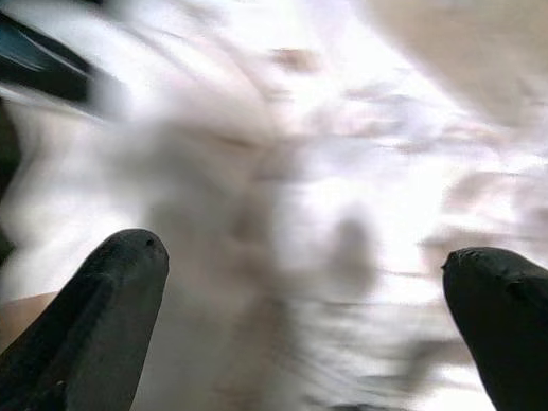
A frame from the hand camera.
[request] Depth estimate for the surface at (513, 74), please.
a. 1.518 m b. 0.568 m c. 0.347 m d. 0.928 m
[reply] c
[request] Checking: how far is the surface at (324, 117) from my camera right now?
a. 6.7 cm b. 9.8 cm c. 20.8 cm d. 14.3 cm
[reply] c
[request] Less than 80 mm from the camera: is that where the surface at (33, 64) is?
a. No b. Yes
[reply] a
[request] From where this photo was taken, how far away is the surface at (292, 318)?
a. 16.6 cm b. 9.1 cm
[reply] a
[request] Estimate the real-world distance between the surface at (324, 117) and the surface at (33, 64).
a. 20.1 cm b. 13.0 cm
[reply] b
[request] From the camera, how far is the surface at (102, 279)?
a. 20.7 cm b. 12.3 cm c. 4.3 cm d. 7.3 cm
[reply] d
